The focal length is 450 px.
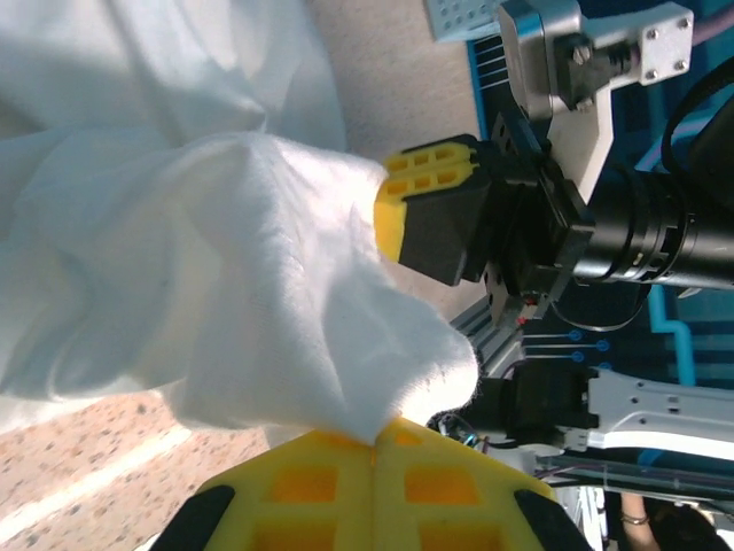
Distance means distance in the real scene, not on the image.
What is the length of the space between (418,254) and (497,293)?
4.2 cm

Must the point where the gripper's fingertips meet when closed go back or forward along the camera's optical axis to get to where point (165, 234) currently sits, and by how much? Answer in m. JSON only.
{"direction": "forward", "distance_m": 0.044}

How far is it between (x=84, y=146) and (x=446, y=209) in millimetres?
148

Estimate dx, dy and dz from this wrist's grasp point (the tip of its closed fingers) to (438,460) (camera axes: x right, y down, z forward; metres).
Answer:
(0.010, -0.005, -0.022)

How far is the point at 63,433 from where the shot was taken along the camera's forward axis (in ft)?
0.619

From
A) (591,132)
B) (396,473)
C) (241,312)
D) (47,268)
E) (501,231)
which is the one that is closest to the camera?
(396,473)

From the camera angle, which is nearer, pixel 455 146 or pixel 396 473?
pixel 396 473

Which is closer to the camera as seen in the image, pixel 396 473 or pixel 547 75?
pixel 396 473

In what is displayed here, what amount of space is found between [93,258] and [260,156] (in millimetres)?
74

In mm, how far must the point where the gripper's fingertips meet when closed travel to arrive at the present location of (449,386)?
20

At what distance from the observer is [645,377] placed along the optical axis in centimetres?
67.8

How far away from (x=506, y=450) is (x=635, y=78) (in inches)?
16.01

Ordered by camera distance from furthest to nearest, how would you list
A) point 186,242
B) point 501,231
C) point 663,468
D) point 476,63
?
point 476,63 > point 663,468 > point 501,231 > point 186,242

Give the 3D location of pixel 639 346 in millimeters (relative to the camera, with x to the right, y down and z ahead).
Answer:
(416, 109, 675)

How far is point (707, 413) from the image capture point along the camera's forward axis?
374mm

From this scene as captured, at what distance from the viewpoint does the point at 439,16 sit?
0.552 meters

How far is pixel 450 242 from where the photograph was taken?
0.685 ft

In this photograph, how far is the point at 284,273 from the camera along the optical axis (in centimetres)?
10.2

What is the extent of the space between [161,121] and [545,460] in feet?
2.381

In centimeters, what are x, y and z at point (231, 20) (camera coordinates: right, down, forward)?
(-7.4, -13.9, 24.2)

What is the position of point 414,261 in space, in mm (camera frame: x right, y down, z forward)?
(23, -7, 217)

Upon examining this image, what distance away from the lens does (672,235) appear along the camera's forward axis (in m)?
0.205

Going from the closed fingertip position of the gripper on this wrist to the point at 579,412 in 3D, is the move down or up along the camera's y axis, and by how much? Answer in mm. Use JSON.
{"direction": "down", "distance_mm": 92}

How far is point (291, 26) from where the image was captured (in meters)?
0.297

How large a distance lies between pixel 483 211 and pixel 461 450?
142mm

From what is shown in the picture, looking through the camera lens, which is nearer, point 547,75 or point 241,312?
point 241,312

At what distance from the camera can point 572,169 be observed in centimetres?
19.2
